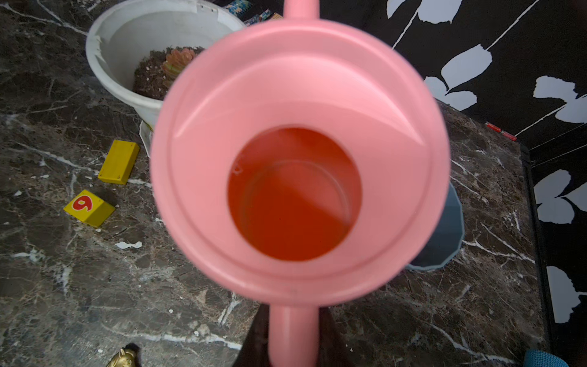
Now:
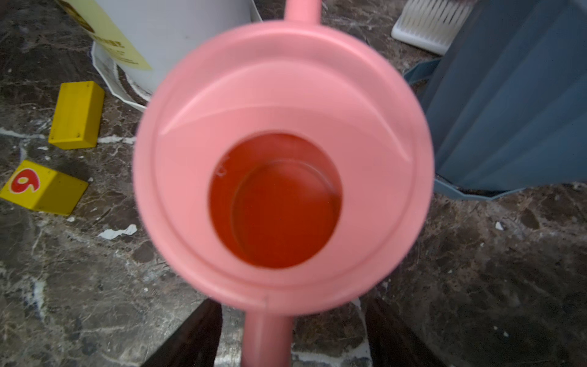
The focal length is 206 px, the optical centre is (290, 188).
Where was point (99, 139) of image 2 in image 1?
[129, 180]
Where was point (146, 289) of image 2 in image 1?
[139, 286]
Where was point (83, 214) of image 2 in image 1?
[107, 228]
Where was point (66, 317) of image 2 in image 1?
[81, 295]
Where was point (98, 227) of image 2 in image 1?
[116, 239]
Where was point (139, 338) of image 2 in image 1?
[128, 317]
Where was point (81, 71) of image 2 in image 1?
[126, 130]
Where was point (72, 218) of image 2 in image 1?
[99, 230]
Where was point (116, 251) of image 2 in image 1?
[125, 257]
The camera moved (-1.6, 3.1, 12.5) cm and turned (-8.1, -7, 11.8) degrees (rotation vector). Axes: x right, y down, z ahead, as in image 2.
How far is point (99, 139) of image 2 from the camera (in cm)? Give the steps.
Match in image 1: (129, 180)
Lens distortion: small
Without the rotation = (129, 180) rotated by (8.1, 7, -11.8) degrees = (164, 181)
Parallax in x = 164 - 99 = 65 px
Pixels from centre = 164 - 290 = -126 px
Depth = (focal length × move right - pixels from centre × move ahead) / parallax = (206 × (-1.6) - (-126) × 12.5) / 65 = (-329.6 - (-1575)) / 65 = 1245.4 / 65 = 19.2 cm
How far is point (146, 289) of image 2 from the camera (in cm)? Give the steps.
Match in image 1: (139, 286)
Lens distortion: small, but non-square pixels can throw off triangulation
Estimated depth ≈ 16.0 cm
